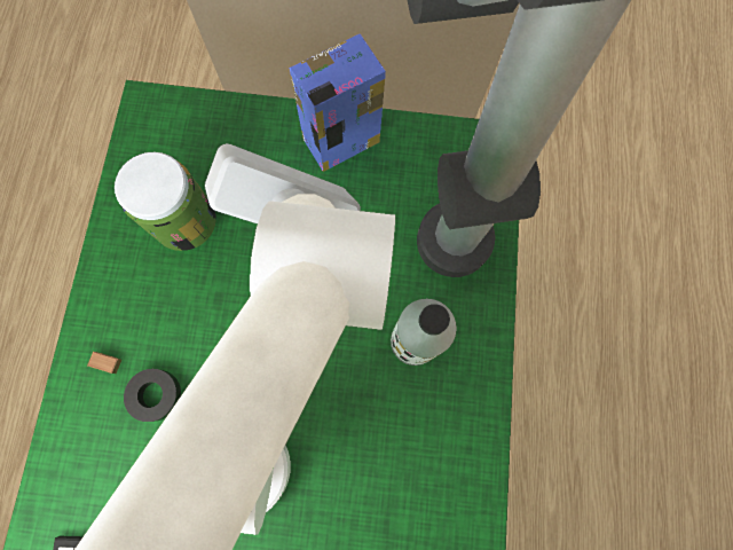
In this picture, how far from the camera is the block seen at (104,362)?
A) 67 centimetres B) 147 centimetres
A)
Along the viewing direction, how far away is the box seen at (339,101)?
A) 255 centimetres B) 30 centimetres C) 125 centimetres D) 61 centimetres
D)
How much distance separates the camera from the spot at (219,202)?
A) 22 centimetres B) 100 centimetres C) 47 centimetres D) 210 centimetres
C)
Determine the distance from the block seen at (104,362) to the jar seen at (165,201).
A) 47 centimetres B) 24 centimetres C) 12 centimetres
B)
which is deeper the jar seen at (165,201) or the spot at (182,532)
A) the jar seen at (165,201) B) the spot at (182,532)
A)
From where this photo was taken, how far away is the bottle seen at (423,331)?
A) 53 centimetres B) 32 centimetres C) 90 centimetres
A)
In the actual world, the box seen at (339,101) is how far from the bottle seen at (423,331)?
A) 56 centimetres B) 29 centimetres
B)
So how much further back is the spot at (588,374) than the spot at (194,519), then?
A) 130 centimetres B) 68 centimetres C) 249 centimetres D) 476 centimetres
A)
